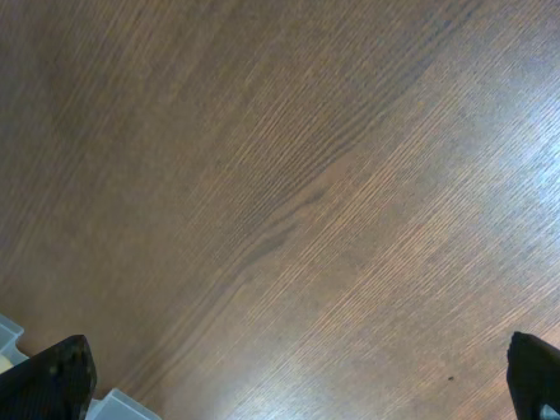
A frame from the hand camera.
Figure out whether the spot at [148, 325] or the spot at [66, 98] is nearer the camera.
Answer:
spot at [66, 98]
Figure out whether the spot at [115, 80] or the spot at [518, 387] is nearer the camera.
Answer:
spot at [518, 387]
Figure out whether the spot at [491, 101] or the spot at [192, 346] is nearer the camera.
Answer:
spot at [491, 101]
what is distance between the spot at [66, 98] and the spot at [192, 346]
(Unit: centimetres) Digits only.
Answer:
23.7
Under 10 centimetres from the camera, the spot at [108, 21]?
Answer:
No
Let me check the distance from the spot at [108, 21] to the spot at [518, 387]. (Unit: centimetres) Digits only.
Answer:
33.1
